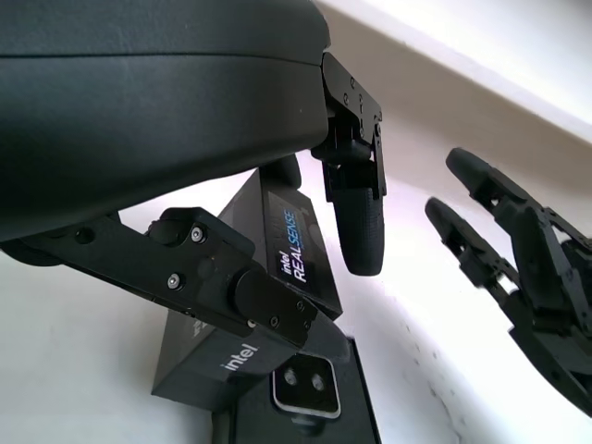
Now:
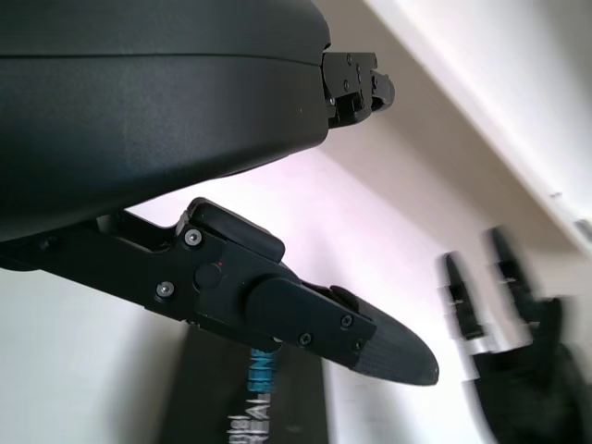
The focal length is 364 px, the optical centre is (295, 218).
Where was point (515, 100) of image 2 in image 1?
[489, 23]
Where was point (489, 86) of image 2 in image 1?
[455, 18]
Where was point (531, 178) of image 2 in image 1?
[535, 98]
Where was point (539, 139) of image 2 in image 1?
[532, 56]
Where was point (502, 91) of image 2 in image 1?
[471, 18]
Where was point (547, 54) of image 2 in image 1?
out of view
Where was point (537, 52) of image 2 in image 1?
out of view
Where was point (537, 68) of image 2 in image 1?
out of view
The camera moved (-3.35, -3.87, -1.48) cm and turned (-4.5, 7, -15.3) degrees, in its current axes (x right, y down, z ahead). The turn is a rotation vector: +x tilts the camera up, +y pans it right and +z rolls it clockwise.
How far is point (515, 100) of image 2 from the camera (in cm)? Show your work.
Same point in image 1: (489, 23)
Lens distortion: small
Corrected for the turn = (489, 23) rotated by (4.5, -7, 15.3) degrees = (488, 51)
Parallax in y = 51 - 100 = -49 px
Pixels from centre = 51 - 218 = -167 px
Depth = (focal length · move down - pixels from centre · move ahead) / parallax = (364 · (-3.87) - (-167) · (-1.48)) / (-49) = (-1408.68 - 247.16) / (-49) = -1655.84 / (-49) = 33.8 cm
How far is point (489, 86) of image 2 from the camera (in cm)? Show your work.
Same point in image 1: (455, 18)
Lens distortion: small
Corrected for the turn = (455, 18) rotated by (4.5, -7, 15.3) degrees = (459, 35)
Parallax in y = 35 - 86 = -51 px
Pixels from centre = 35 - 218 = -183 px
Depth = (focal length · move down - pixels from centre · move ahead) / parallax = (364 · (-3.87) - (-183) · (-1.48)) / (-51) = (-1408.68 - 270.84) / (-51) = -1679.52 / (-51) = 32.9 cm
